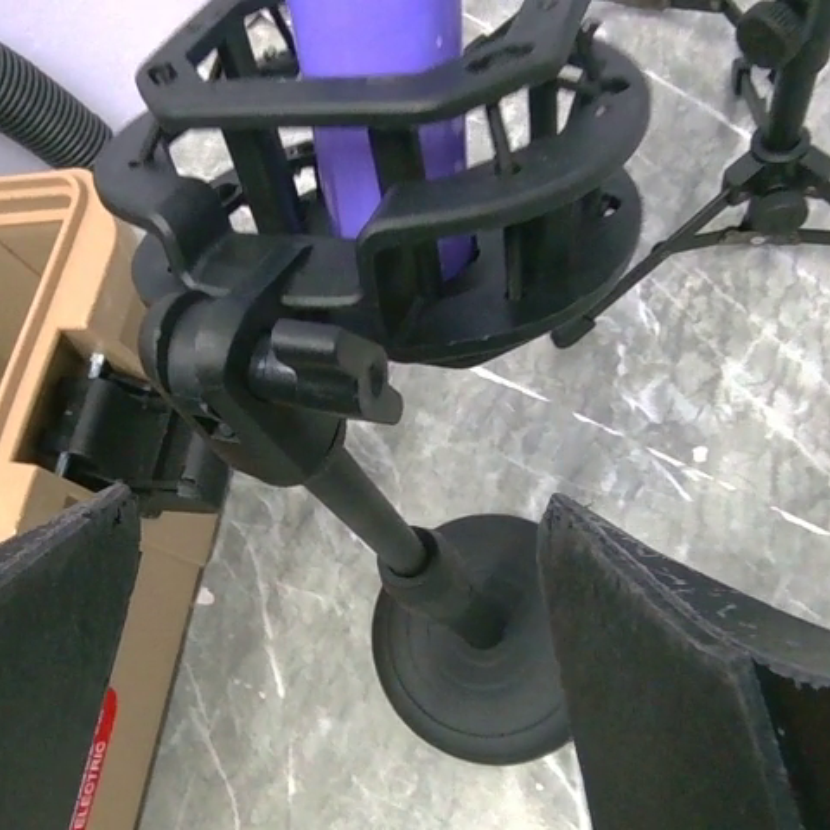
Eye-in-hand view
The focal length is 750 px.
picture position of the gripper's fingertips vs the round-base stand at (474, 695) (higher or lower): higher
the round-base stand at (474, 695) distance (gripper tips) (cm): 20.8
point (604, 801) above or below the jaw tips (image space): below
